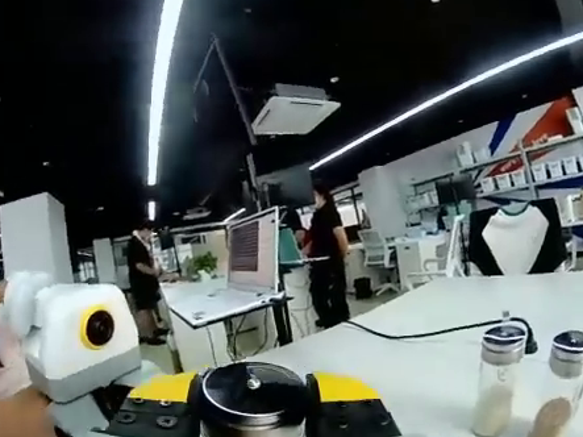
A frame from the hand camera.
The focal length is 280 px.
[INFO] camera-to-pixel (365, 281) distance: 3.86 meters
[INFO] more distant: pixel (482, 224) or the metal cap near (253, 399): Pixel (482, 224)
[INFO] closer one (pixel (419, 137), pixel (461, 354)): Pixel (461, 354)
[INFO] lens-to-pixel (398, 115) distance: 3.73 meters
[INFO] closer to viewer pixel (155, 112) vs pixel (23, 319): Pixel (23, 319)
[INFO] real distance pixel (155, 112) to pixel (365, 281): 3.43 meters
